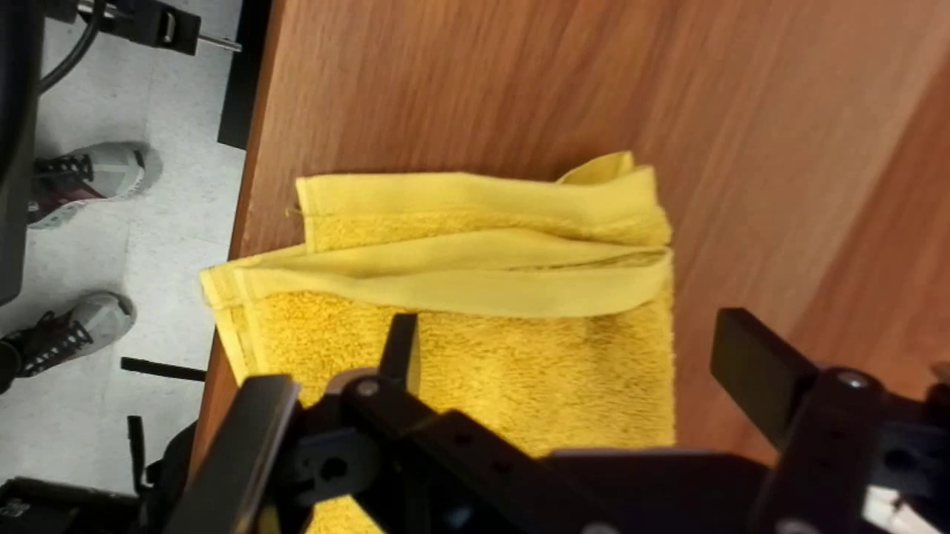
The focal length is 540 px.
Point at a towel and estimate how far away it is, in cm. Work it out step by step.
Pixel: (525, 264)
Opposite edges: (218, 330), (671, 297)
Size in the image = √((671 - 218)² + (330 - 297)²) = 454 px
True size ≈ 17.1 cm
Depth = focal length · true size / size in the image = 540 · 17.1 / 454 = 20.3 cm
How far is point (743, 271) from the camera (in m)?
0.227
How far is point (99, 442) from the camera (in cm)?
107.0
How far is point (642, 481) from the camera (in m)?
0.089
